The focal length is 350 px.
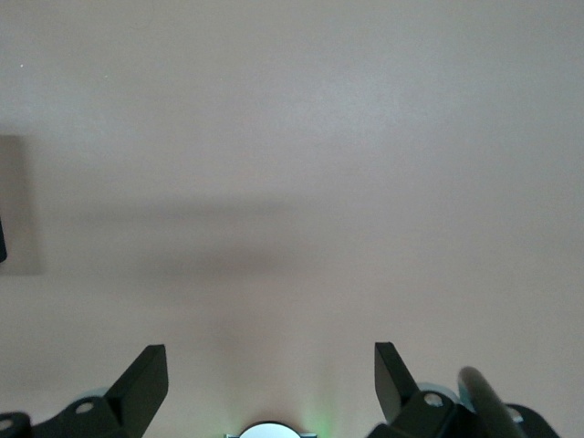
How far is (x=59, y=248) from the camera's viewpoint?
653 mm

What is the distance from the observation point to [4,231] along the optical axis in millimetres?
648

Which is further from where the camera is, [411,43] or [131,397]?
[411,43]

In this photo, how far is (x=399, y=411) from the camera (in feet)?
0.38

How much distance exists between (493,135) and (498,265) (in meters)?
0.23

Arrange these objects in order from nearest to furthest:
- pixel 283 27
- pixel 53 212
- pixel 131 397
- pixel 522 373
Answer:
pixel 131 397, pixel 283 27, pixel 53 212, pixel 522 373

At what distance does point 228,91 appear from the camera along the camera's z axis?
0.59 meters

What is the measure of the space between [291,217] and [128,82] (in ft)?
1.18

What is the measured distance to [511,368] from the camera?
683 mm

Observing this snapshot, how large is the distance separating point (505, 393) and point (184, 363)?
0.64 metres

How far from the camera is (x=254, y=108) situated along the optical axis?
0.60m

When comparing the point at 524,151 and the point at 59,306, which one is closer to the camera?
the point at 524,151

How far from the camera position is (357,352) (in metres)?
0.68

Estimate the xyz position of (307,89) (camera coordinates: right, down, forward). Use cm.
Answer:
(2.1, -21.8, 58.9)

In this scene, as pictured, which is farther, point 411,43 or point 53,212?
point 53,212

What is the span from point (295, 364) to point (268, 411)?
0.395ft

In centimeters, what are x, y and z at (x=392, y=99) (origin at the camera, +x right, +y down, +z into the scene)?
(16.5, -20.3, 58.9)

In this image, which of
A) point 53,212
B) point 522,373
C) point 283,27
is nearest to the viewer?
point 283,27

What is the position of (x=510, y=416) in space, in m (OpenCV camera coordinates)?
(0.059, 0.053, 0.095)

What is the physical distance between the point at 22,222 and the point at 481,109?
33.04 inches

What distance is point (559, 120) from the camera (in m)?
0.59

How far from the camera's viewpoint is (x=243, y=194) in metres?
0.63

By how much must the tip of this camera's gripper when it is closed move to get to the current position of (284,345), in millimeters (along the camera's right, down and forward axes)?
(-9, 183, 520)

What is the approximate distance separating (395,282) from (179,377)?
1.528ft

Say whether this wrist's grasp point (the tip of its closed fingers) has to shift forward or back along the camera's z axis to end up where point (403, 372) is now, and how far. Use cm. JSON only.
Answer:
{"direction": "back", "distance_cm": 4.2}

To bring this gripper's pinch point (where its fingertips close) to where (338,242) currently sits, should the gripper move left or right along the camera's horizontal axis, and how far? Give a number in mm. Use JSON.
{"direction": "right", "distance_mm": 92}

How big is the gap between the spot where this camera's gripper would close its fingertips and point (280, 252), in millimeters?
482
